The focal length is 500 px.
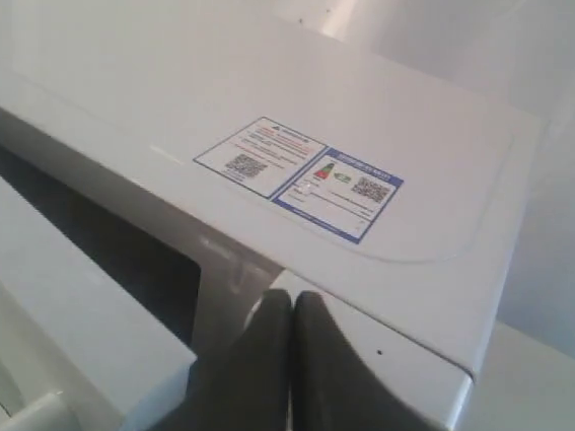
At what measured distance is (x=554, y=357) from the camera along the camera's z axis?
49.7cm

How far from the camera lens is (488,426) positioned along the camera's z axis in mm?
430

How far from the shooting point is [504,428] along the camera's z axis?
430 mm

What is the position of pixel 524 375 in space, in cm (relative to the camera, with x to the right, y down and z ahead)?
(22.1, 14.9, 47.5)

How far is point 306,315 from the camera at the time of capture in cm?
10.2

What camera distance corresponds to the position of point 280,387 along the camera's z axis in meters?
0.08

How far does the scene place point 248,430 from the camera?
6.5 cm

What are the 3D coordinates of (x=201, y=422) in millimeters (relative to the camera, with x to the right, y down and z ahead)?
(-11, 27, 67)

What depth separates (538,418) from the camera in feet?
1.45

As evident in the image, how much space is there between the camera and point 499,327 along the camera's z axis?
0.52m

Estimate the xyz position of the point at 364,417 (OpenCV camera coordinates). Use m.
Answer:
(0.011, 0.027, 0.070)

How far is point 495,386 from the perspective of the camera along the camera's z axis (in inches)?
18.17

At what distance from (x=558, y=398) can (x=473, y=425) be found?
0.312 feet
